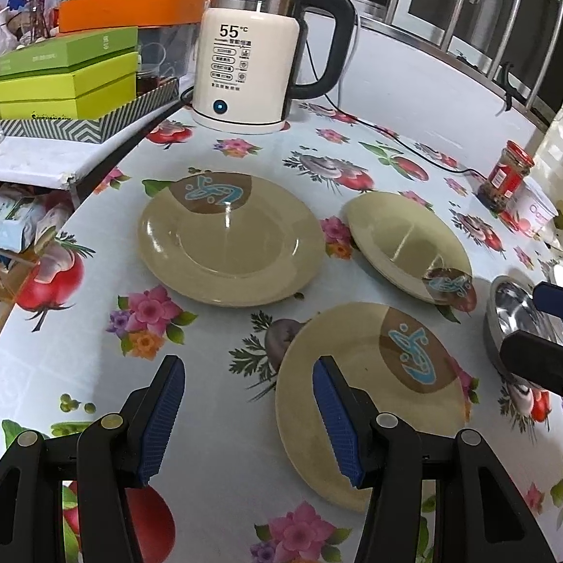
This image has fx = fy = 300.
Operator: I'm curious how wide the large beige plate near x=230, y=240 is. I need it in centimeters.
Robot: 14.8 cm
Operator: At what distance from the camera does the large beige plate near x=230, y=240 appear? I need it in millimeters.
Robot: 242 mm from the camera.
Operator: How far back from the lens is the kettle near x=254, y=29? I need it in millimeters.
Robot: Its depth is about 257 mm.
